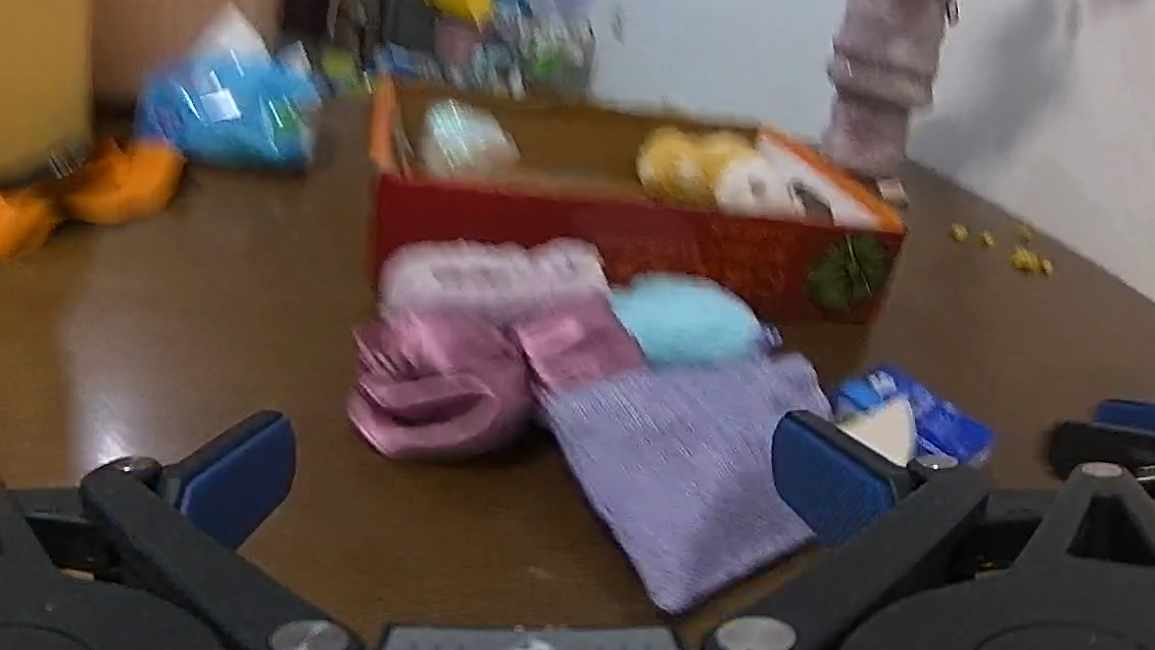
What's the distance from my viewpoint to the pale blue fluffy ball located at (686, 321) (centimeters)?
Approximately 36.4 cm.
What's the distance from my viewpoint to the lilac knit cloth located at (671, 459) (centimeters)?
Approximately 26.3 cm.
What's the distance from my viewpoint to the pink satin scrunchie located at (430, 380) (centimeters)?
Approximately 28.8 cm.
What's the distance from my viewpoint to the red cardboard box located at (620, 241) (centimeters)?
Approximately 41.1 cm.
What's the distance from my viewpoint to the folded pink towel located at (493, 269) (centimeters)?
Approximately 33.9 cm.
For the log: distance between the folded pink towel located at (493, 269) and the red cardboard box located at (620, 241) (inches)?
Approximately 3.8 in.
